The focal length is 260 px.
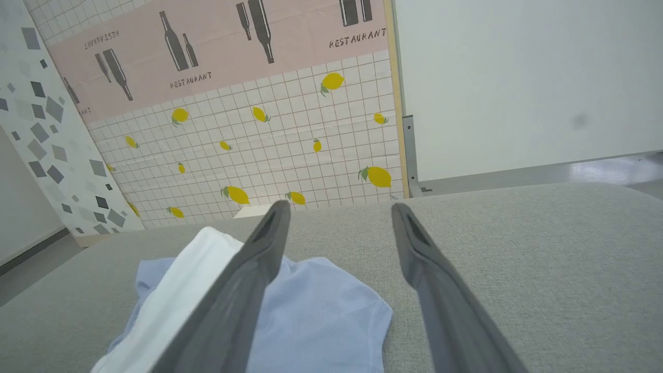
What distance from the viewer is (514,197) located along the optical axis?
0.38 meters

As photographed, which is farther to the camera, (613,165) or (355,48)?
(613,165)

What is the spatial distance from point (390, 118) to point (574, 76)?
689 millimetres

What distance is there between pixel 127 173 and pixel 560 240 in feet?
4.78

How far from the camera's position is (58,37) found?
890 mm

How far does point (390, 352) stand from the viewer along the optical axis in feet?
0.66

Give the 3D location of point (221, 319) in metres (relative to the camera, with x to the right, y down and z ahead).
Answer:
(-0.026, 0.032, 0.061)

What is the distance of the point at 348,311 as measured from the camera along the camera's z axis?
208mm

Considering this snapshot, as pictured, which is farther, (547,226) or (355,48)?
(355,48)

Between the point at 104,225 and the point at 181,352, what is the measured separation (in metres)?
1.73

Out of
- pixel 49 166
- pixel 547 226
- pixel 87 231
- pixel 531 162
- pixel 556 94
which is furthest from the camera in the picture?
pixel 87 231

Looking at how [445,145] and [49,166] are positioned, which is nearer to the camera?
[445,145]

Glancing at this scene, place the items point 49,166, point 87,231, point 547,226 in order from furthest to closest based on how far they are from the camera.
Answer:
point 87,231
point 49,166
point 547,226

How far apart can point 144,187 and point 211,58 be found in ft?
2.27

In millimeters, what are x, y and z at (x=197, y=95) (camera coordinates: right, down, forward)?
(-490, -326, 922)

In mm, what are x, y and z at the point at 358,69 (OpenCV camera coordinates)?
(87, -366, 809)

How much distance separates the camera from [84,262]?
1.574 feet

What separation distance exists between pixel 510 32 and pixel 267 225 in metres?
1.13

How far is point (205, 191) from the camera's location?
1.11m

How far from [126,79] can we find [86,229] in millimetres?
962

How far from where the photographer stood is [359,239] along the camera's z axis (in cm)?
34.9

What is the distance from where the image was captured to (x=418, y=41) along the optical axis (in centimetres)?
90.5

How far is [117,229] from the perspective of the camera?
4.308ft
